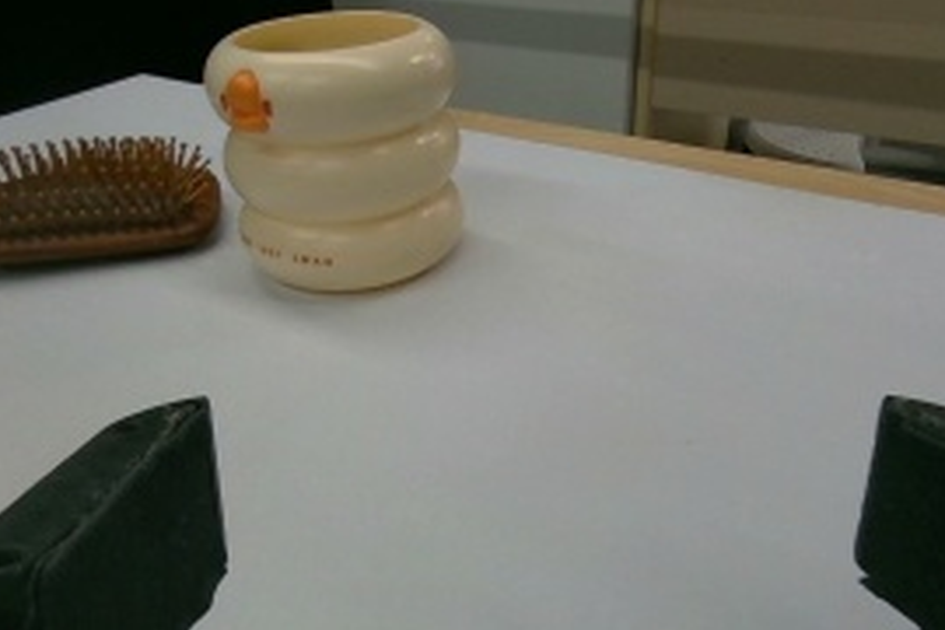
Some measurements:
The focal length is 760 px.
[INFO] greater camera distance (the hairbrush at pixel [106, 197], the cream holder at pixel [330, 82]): The hairbrush
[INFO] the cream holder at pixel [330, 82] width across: 0.095 metres
